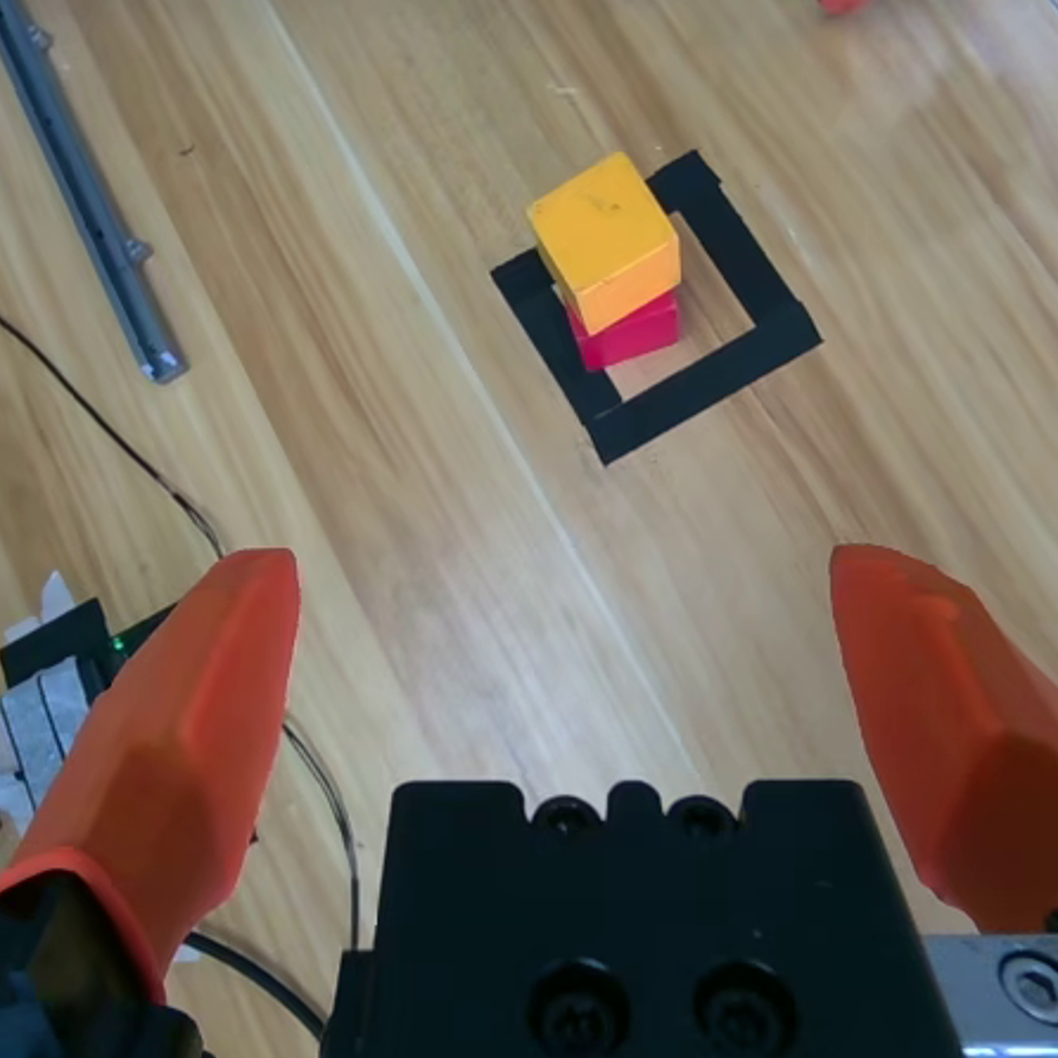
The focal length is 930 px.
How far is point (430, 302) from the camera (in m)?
0.412
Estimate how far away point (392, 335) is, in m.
0.413
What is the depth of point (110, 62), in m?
0.462
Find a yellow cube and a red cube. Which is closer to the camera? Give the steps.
Yellow cube: pixel (606, 233), depth: about 31.7 cm
Red cube: pixel (653, 328), depth: about 36.5 cm
Comparison: 31.7 < 36.5
Closer to the camera: yellow cube
